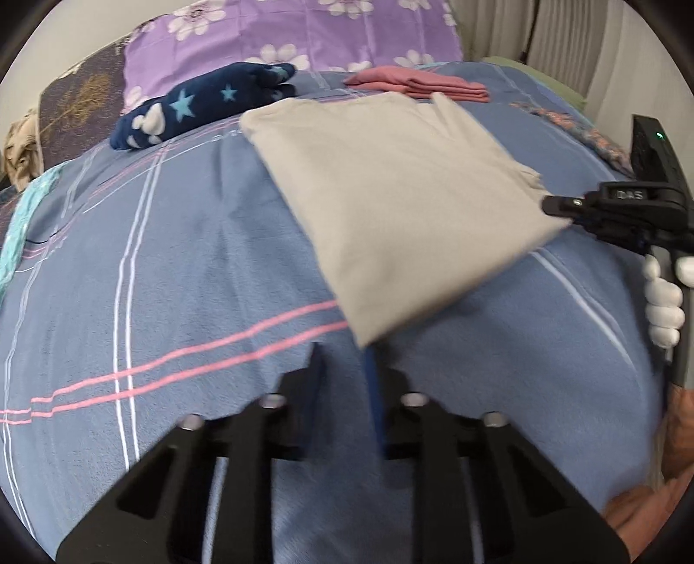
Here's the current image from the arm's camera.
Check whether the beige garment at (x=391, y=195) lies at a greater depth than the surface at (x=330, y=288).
Yes
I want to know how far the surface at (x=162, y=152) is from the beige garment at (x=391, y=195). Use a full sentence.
The 3D distance between the surface at (x=162, y=152) and the beige garment at (x=391, y=195) comes to 34.1 centimeters.
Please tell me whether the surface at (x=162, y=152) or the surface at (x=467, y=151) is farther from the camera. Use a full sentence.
Depth comparison of the surface at (x=162, y=152) and the surface at (x=467, y=151): the farther is the surface at (x=162, y=152).
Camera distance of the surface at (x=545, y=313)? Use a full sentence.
The z-distance from the camera to the surface at (x=545, y=313) is 13.2 centimeters.
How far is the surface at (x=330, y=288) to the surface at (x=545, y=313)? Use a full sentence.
Measured in 3D, the distance from the surface at (x=330, y=288) to the surface at (x=545, y=313) is 13.5 centimeters.
